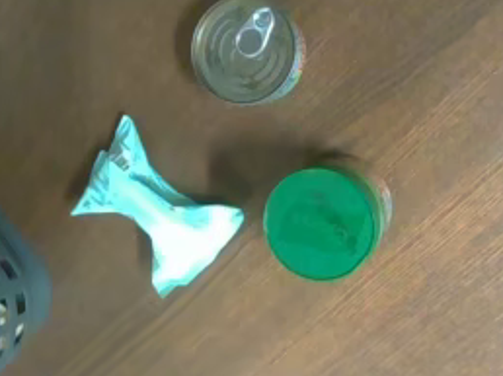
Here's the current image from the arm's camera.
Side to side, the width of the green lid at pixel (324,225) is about seven centimetres.
